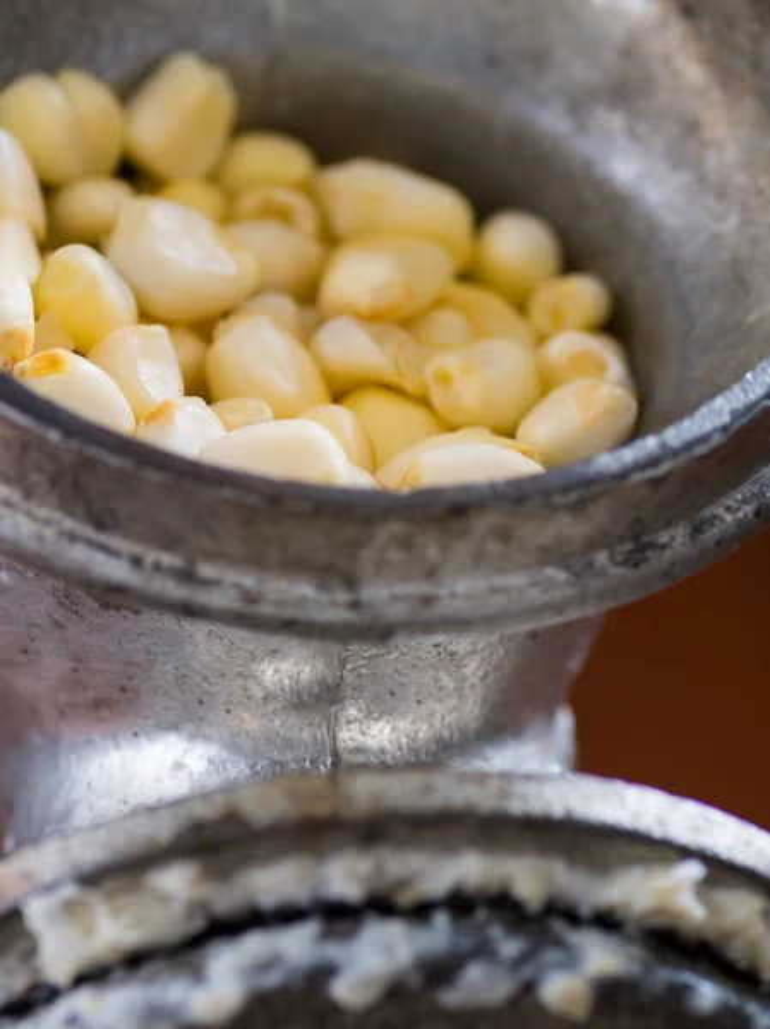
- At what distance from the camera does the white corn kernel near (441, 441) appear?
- 19.9 cm
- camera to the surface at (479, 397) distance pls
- 20.7 cm
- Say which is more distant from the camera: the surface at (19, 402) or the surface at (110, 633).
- the surface at (110, 633)
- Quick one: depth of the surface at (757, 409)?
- 17.4 cm
